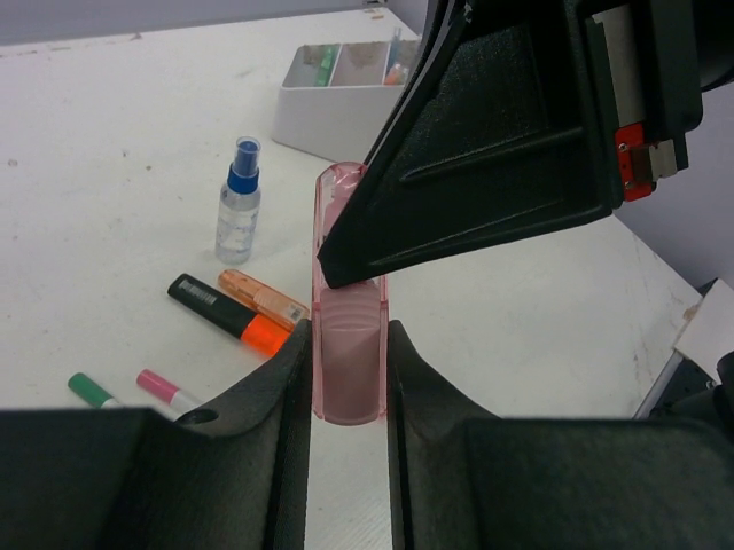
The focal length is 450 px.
Operator: To group a napkin with the green highlighter at (80, 383), which side of the photo, left or right, should it be placed on?
Robot: Left.
Operator: If arms enter from the left and right edges of the photo and the nearer arm always does the grasp, should the right arm take the green highlighter at (80, 383)?
Robot: No.
